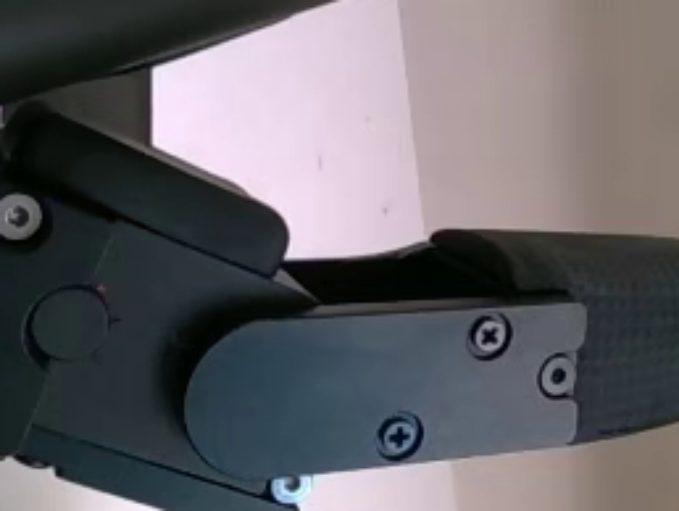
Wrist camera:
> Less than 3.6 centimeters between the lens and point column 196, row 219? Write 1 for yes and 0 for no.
0
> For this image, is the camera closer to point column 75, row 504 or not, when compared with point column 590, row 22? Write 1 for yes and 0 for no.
1
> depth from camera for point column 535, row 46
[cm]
47.6
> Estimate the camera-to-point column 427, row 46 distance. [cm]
49.3
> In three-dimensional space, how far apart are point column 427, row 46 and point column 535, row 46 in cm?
5.1
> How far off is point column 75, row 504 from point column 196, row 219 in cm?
19.0
